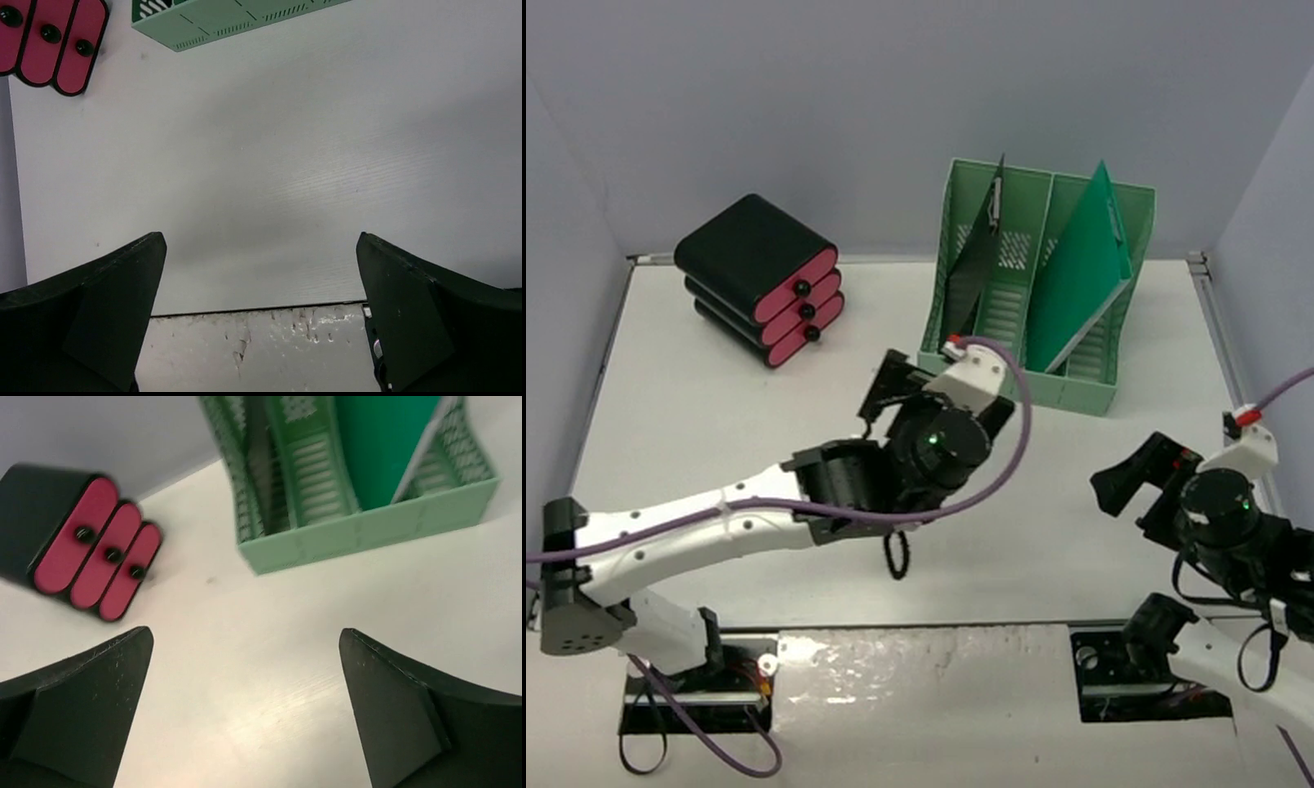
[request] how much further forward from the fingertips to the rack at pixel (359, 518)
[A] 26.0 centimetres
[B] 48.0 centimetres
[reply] [A] 26.0 centimetres
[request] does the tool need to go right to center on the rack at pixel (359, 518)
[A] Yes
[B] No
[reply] [A] Yes
